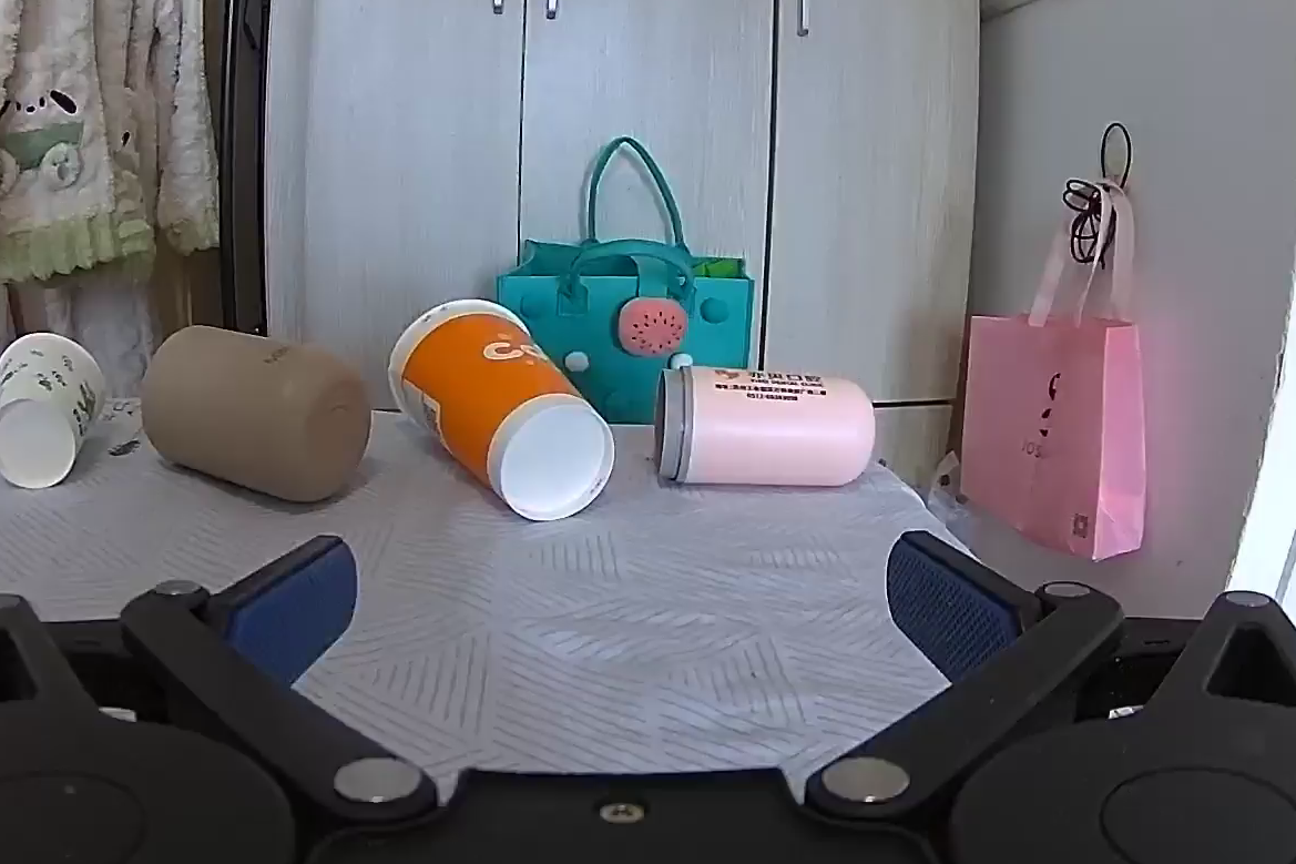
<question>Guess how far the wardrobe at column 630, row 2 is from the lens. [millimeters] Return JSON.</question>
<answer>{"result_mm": 1072}</answer>
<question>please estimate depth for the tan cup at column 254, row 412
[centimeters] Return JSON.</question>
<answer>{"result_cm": 36.0}</answer>
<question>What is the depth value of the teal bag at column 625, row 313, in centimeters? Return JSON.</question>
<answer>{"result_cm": 93.9}</answer>
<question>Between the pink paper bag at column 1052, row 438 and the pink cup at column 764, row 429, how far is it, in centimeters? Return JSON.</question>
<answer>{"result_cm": 64.5}</answer>
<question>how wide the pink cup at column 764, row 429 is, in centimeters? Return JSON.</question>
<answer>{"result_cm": 6.1}</answer>
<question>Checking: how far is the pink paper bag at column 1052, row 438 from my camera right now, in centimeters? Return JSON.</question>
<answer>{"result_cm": 88.8}</answer>
